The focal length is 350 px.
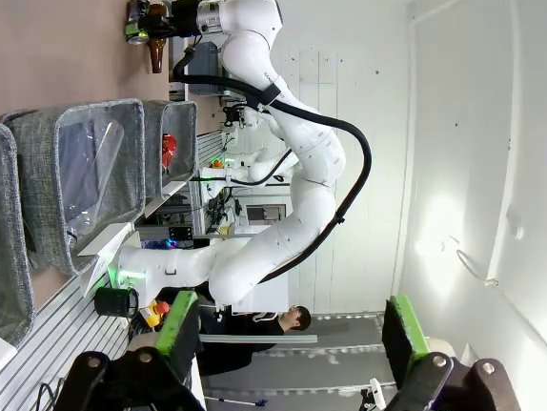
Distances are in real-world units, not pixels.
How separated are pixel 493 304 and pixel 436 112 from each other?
1929 millimetres

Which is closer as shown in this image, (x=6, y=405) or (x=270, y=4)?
(x=6, y=405)

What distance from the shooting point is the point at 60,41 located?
1.474 feet

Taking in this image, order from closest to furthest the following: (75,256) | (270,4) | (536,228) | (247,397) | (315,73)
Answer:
(75,256) → (270,4) → (536,228) → (247,397) → (315,73)

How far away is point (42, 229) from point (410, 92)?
394.1 cm

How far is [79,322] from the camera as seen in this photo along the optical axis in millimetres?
729

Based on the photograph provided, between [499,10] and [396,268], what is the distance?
325.3 centimetres

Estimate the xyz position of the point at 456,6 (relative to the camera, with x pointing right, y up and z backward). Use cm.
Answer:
(166.3, 182.0, -245.9)

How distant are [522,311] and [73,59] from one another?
2.61 metres

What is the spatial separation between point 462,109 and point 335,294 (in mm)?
2722

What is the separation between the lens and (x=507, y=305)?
6.588 feet

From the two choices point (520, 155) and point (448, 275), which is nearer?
point (520, 155)

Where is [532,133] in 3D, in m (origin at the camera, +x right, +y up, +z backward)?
(1.692, 0.488, -1.781)

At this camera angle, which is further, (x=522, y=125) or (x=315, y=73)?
(x=315, y=73)

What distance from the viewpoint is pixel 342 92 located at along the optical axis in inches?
142.21

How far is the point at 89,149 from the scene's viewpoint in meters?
0.57

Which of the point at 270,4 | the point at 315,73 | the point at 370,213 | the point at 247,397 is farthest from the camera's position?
the point at 370,213

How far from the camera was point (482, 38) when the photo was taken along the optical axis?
7.188 ft

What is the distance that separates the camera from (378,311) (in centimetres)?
427.3

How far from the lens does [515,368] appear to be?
179.2 cm

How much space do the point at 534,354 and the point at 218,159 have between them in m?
2.55

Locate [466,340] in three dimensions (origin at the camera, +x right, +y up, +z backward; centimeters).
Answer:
(166.6, -114.8, -249.2)

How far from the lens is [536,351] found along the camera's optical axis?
5.312ft
